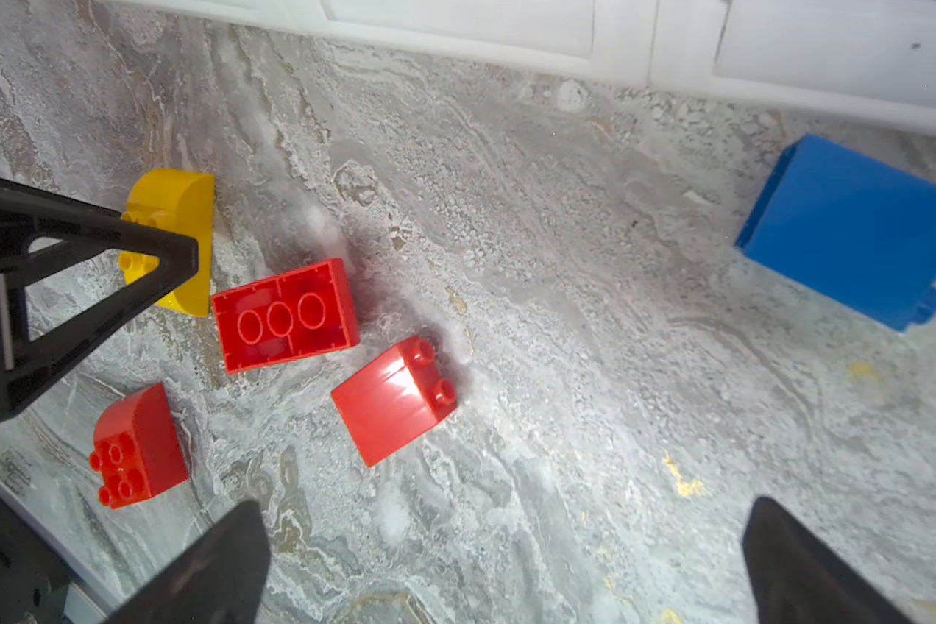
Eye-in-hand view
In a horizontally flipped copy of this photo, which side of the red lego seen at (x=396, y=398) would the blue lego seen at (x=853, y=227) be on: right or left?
left

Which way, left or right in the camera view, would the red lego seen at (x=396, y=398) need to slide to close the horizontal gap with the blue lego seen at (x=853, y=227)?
right

